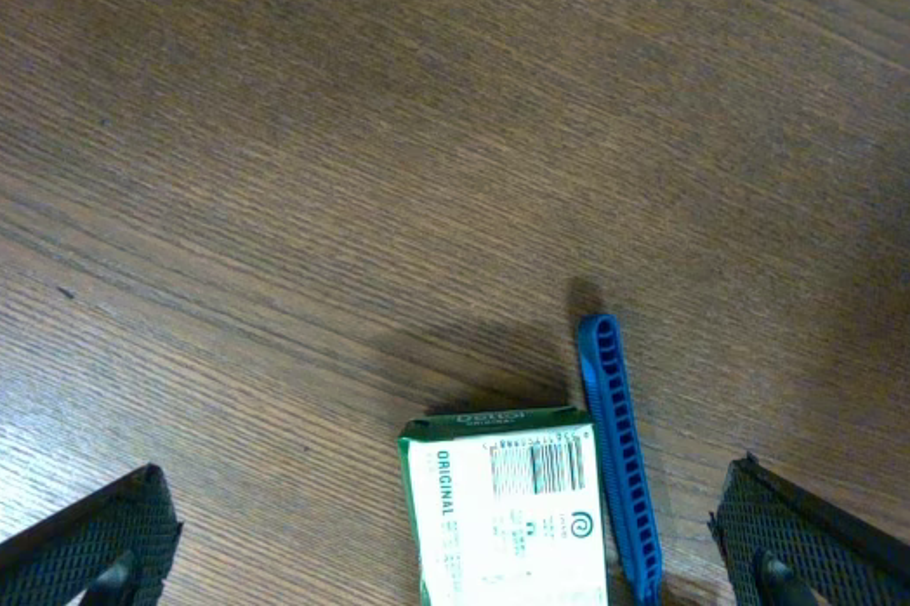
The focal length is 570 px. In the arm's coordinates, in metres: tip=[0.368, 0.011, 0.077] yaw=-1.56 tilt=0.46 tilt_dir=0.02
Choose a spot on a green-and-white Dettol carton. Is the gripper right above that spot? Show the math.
Green-and-white Dettol carton: pixel (502, 483)
Spot straight below the gripper: (449, 399)
Offset right in the picture ≈ 0.015 m
Offset up in the picture ≈ -0.017 m
Picture right, in the arm's axes = (cos(yaw), sin(yaw)) = (cos(-1.56), sin(-1.56)) = (0.011, -1.000)
Picture up, in the arm's axes = (-sin(yaw), cos(yaw)) = (1.000, 0.011)
Move = offset right · picture right + offset up · picture up = 0.015 · (0.011, -1.000) + (-0.017) · (1.000, 0.011) = (-0.017, -0.015) m
Goal = tip + move = (0.368, 0.011) + (-0.017, -0.015) = (0.351, -0.004) m
Length of the move = √((-0.017)² + (-0.015)²) = 0.023 m
Lined up (within 0.02 m)? 0.023 ≥ 0.02, so no
